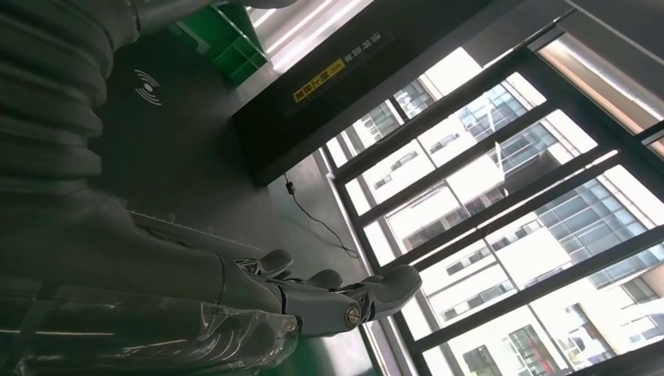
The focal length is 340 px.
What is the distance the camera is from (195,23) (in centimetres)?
56.8
